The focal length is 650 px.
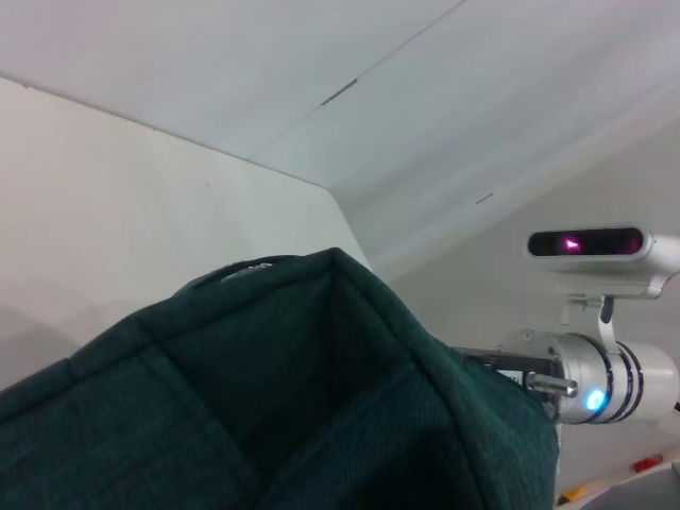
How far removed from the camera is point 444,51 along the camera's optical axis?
62.4cm

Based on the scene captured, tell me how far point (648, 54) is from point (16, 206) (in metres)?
0.836

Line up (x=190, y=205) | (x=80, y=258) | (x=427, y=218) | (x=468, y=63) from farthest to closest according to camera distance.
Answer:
(x=427, y=218)
(x=468, y=63)
(x=190, y=205)
(x=80, y=258)

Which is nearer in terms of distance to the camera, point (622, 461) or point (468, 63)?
point (468, 63)

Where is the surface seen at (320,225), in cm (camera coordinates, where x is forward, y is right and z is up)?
(78.3, -1.6, 3.9)

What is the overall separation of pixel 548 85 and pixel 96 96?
1.926 ft

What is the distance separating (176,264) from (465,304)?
1160 mm

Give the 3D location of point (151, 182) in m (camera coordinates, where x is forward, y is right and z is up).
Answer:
(0.499, -0.140, 0.058)

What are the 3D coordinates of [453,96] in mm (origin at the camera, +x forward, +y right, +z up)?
(735, 135, 183)

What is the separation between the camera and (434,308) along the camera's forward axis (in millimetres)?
1570

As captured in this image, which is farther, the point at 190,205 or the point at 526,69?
the point at 526,69

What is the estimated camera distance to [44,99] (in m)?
0.438

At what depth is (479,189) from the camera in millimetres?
1186

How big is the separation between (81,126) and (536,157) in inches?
34.48

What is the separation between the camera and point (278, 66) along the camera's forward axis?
52.5cm

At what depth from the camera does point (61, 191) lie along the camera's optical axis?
40.3cm

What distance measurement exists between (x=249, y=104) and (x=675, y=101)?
0.974m

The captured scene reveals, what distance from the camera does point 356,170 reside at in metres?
0.828

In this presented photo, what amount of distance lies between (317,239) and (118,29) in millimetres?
374

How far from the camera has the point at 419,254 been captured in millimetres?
1485

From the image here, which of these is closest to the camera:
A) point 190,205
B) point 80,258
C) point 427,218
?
point 80,258

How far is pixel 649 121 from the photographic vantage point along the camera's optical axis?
1274 millimetres

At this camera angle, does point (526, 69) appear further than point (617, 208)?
No
